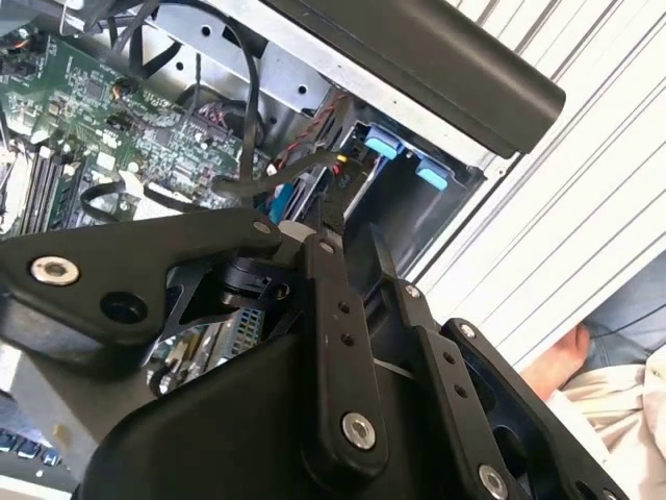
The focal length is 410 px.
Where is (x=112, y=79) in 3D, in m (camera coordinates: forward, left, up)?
(0.312, 0.168, 0.130)

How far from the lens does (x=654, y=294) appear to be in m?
0.663

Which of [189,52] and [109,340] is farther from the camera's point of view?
[189,52]

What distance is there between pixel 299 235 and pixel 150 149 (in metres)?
0.268

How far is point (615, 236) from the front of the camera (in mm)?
407

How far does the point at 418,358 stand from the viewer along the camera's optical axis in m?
0.092

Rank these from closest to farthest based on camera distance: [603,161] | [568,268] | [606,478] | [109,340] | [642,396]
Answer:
1. [109,340]
2. [606,478]
3. [603,161]
4. [568,268]
5. [642,396]

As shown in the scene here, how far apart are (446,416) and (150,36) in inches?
13.36

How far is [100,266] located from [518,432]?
3.72 inches

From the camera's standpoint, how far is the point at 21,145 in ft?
1.103

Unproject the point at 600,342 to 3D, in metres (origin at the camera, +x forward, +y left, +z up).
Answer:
(0.693, -0.457, -0.158)

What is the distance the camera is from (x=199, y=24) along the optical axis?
0.223 metres

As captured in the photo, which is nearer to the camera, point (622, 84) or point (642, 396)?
point (622, 84)

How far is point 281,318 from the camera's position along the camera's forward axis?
11.0 cm

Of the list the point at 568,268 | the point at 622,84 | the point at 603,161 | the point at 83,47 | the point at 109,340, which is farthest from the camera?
the point at 568,268

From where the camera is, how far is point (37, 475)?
1.143 ft

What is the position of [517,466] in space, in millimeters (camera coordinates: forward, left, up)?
(90, -41, -48)

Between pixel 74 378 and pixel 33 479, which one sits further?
pixel 33 479

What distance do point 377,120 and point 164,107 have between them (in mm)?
203

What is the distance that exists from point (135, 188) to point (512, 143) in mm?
212

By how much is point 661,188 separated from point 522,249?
0.132 m

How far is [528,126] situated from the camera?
0.594 ft

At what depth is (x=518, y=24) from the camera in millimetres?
313
